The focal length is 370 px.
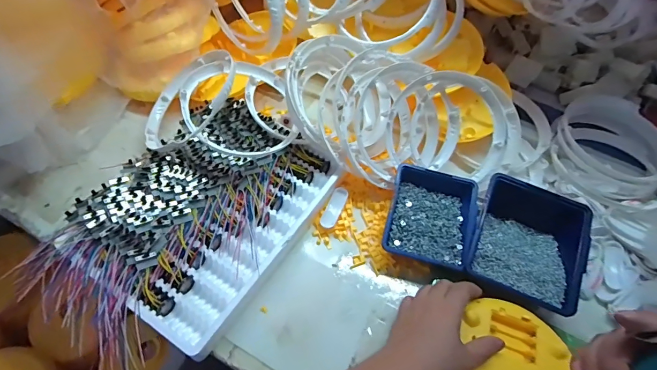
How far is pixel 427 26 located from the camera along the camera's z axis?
594 mm

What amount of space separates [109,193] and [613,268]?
2.348ft

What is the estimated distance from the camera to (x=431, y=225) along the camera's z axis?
1.775ft

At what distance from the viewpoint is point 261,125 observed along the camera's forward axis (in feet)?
1.925

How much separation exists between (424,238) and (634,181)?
367mm

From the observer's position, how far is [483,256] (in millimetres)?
505

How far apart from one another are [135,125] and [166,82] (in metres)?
0.096

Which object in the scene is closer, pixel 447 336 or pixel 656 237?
pixel 447 336

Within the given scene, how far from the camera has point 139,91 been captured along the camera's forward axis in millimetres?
629

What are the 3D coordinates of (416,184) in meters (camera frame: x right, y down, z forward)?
(0.135, -0.001, 0.569)

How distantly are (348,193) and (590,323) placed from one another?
0.382m

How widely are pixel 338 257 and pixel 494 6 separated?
0.511m

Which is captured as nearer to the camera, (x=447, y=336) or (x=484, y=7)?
(x=447, y=336)

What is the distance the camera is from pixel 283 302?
49.7 cm

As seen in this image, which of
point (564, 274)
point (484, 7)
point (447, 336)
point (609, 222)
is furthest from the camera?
point (484, 7)

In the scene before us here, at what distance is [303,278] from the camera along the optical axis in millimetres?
518

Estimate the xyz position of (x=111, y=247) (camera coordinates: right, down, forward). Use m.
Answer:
(-0.271, 0.078, 0.463)

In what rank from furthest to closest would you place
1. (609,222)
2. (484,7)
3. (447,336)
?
1. (484,7)
2. (609,222)
3. (447,336)

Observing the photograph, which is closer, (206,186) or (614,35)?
(206,186)

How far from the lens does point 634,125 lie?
0.641 meters

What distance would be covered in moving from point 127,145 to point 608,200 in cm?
77.3

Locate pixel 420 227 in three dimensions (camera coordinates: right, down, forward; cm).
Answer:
(13.3, 6.1, 53.9)

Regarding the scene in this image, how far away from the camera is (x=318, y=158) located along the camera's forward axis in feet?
1.982
